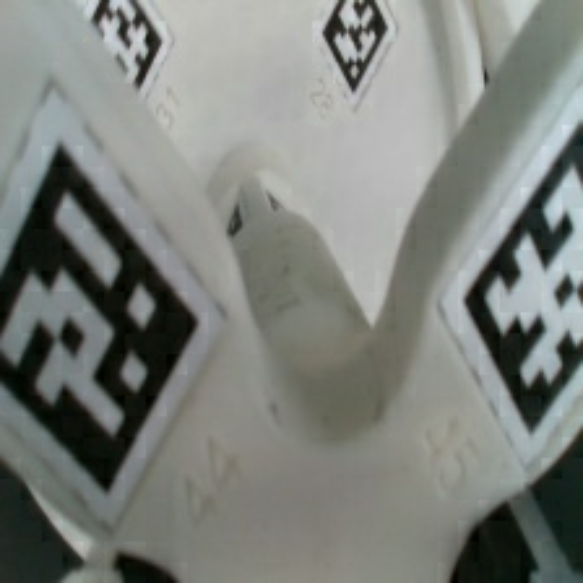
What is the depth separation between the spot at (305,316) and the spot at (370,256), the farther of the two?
11.0 cm
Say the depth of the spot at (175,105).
16.1 cm
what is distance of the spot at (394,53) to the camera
17.6 cm
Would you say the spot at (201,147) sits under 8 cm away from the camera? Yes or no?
no
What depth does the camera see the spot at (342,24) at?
17.0 cm
